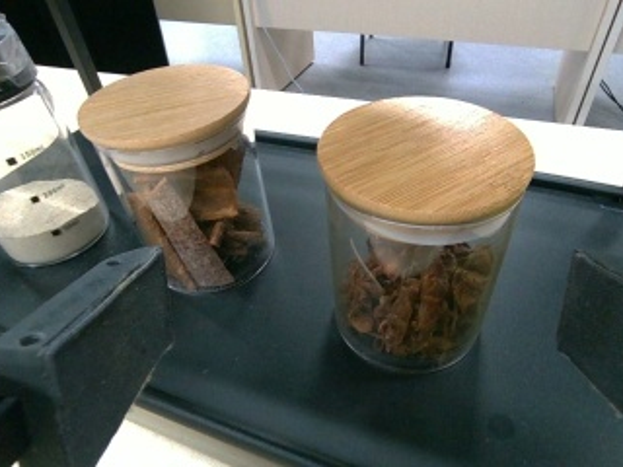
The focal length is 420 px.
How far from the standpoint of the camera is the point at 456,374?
6.60 inches

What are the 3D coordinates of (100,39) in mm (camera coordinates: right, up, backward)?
(-577, 531, -1170)

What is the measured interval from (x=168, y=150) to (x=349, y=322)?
0.10m

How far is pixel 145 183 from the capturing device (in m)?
0.17

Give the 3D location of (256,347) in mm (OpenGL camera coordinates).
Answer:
(-24, -49, -185)

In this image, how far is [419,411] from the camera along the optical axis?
0.16 m

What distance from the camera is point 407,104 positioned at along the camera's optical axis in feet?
0.51

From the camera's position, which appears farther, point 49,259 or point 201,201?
point 49,259

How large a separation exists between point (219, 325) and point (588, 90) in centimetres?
152.4

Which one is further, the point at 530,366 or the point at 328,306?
the point at 328,306

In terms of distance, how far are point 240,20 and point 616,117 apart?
1.42 m

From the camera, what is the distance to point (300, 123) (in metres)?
0.35

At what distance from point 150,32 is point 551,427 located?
136.0 cm

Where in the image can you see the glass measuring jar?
[4,183]

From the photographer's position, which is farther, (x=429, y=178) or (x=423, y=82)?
(x=423, y=82)

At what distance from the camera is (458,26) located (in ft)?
4.42

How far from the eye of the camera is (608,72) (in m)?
1.73

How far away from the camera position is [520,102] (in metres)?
1.71
